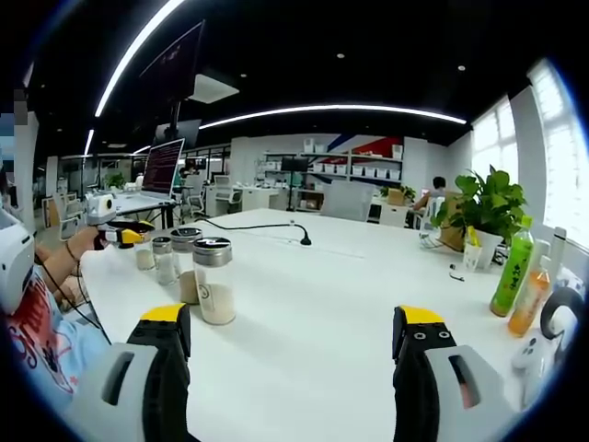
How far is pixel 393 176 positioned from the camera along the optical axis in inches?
171.33

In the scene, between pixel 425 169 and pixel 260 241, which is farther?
pixel 425 169

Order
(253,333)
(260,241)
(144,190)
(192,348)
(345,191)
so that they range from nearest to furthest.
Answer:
(192,348) < (253,333) < (260,241) < (144,190) < (345,191)

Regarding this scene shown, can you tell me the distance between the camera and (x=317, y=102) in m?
3.451

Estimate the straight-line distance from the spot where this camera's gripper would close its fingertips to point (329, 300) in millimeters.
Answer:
228

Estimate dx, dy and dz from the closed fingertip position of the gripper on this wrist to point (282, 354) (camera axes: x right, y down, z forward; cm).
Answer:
(-2.5, 11.2, 7.2)

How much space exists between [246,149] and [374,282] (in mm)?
5759

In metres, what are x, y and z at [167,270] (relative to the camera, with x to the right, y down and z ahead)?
(-0.239, 0.095, 0.308)

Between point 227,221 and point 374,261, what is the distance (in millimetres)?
675

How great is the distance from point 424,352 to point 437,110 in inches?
169.73

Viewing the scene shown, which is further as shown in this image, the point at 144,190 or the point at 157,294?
the point at 144,190

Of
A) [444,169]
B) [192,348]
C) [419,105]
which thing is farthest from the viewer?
[444,169]

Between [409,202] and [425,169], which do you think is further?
[425,169]

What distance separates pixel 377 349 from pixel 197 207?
335.6cm

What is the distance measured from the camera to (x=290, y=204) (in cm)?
446.3

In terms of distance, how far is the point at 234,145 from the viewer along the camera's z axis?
5.480 m

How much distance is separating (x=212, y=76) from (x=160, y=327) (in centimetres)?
321.1

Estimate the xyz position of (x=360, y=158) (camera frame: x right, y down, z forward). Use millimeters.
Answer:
(1776, -1627, 4730)

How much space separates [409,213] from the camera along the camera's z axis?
2648 mm

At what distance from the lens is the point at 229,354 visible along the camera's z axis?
0.621 ft

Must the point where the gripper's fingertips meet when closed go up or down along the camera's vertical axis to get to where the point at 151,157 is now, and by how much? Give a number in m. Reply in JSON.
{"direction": "up", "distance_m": 0.365}

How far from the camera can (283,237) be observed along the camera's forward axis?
0.726 metres

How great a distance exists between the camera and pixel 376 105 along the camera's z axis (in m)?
2.824

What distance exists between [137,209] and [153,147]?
45.4cm

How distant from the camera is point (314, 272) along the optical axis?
44.9cm

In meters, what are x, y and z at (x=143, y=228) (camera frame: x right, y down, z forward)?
(-0.350, 0.019, 0.356)

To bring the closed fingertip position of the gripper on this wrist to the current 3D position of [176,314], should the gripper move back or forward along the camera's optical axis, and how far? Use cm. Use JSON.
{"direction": "back", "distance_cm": 4.6}
